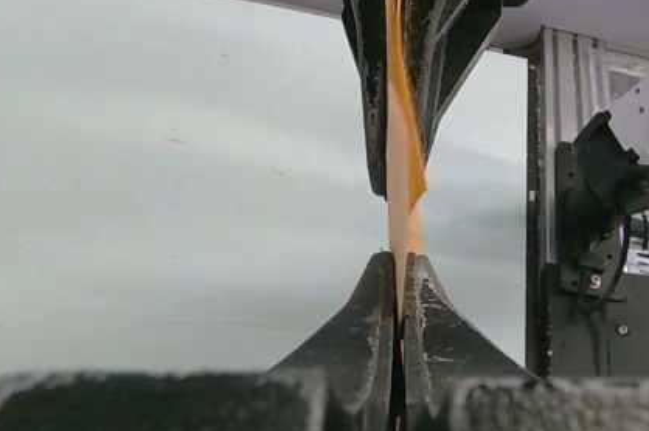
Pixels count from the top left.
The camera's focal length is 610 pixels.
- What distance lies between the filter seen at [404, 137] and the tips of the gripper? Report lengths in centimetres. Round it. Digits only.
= 3
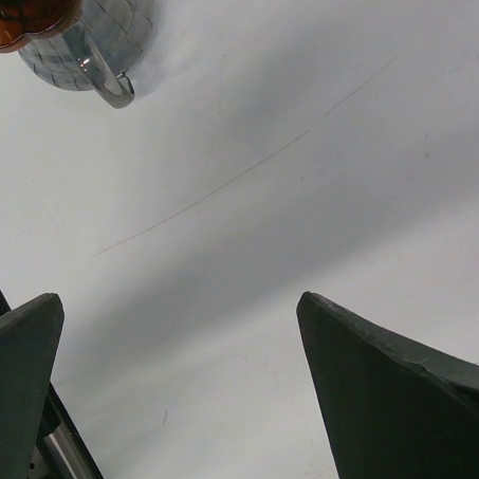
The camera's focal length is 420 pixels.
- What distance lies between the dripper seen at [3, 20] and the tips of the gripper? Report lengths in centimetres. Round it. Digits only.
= 17
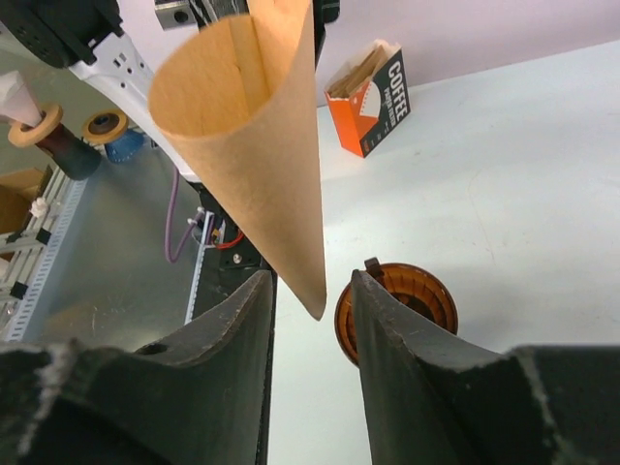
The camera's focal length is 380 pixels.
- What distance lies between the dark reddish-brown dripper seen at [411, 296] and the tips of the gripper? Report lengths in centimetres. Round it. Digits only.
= 24
